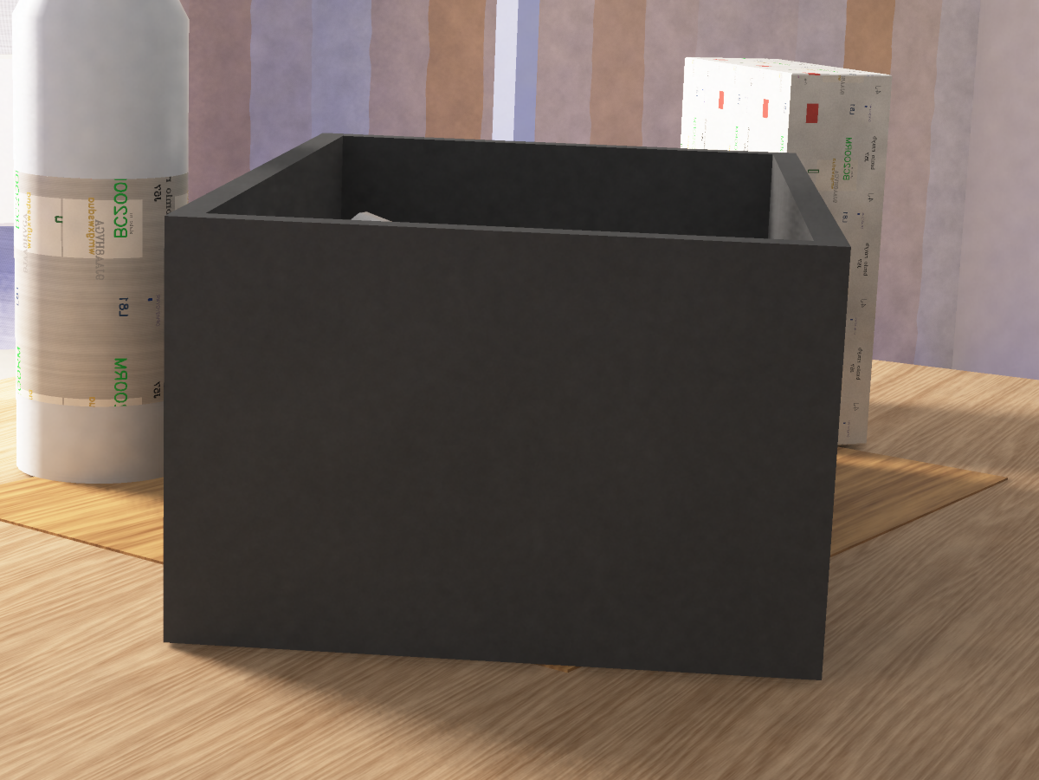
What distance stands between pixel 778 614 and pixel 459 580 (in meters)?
0.125

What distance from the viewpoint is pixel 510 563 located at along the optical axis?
84.4cm

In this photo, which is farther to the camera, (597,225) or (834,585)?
(597,225)

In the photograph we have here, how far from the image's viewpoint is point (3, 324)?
3.204 m

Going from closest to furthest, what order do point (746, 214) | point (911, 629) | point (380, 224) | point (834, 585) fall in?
point (380, 224) → point (911, 629) → point (834, 585) → point (746, 214)

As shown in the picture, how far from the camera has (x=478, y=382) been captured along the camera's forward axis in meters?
0.830

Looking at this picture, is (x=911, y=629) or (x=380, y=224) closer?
(x=380, y=224)

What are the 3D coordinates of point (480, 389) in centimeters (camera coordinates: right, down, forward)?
(-1.5, 0.0, 83.1)

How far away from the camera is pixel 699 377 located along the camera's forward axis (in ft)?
2.702

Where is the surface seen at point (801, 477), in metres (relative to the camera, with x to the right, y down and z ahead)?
(0.108, 0.034, 0.829)

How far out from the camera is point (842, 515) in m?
1.094

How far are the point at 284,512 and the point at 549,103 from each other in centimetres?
406.5

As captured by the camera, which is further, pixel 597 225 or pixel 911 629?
pixel 597 225

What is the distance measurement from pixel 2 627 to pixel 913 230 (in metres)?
4.622

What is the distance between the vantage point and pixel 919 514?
3.613 ft

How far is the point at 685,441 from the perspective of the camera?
0.829m

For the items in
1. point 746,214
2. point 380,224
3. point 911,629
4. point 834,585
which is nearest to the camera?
point 380,224

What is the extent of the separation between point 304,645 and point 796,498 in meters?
0.202

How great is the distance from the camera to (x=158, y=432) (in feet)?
3.650

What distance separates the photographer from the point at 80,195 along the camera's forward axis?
1.071 m

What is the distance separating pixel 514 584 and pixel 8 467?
1.289 feet

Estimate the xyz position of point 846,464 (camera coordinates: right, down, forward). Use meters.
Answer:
(0.182, 0.041, 1.204)

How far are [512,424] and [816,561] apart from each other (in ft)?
0.421
